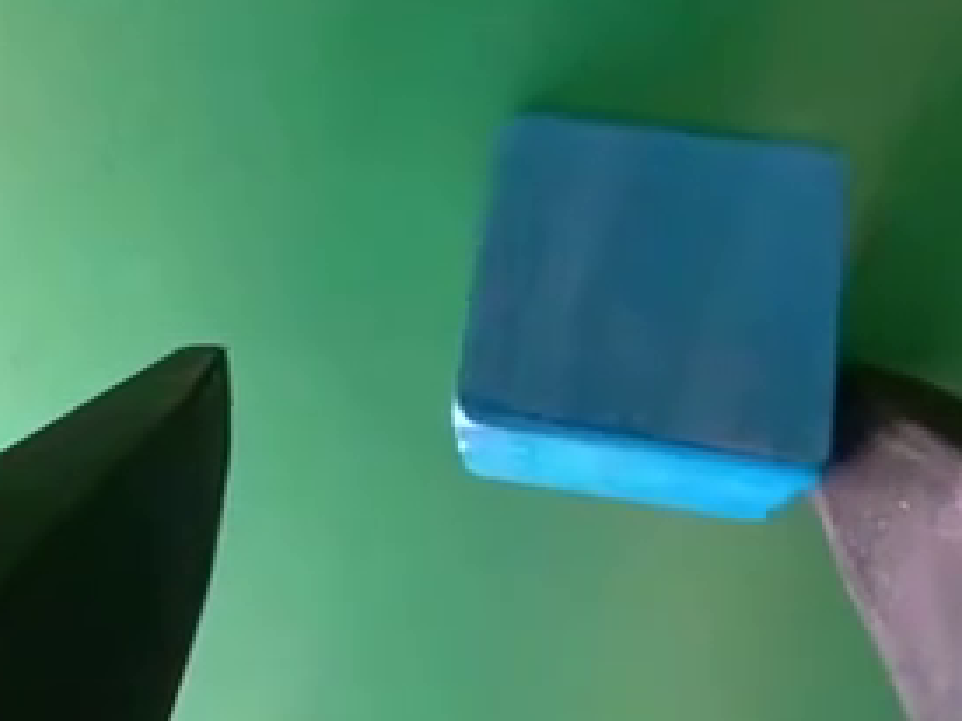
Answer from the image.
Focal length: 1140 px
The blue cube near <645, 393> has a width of 3 centimetres.
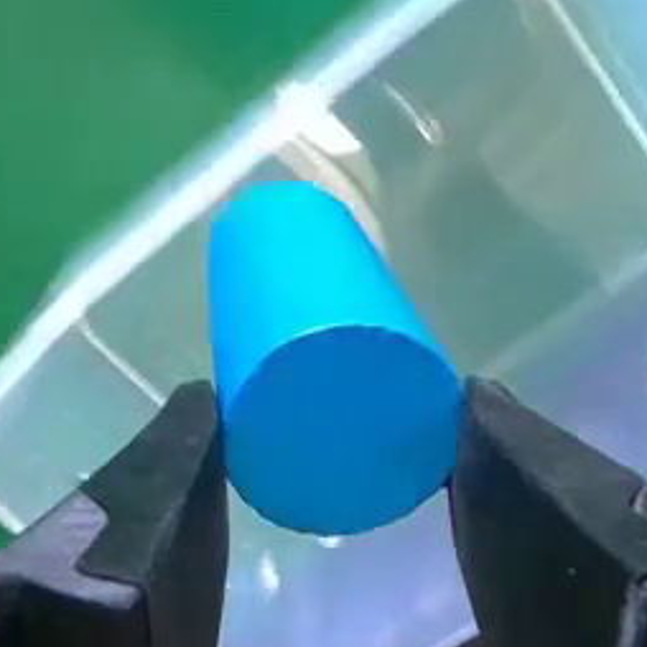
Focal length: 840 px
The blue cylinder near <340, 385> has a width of 3 centimetres.
